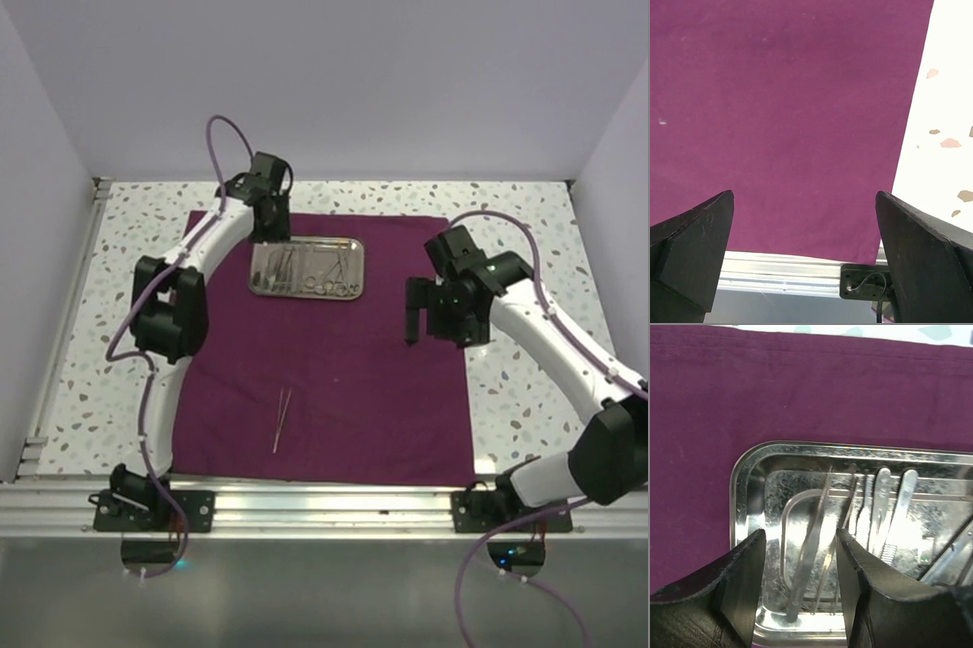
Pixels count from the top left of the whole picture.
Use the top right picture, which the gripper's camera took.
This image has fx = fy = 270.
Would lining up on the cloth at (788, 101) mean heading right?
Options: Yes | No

No

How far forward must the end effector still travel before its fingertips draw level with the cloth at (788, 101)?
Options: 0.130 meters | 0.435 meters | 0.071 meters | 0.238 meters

0.130 meters

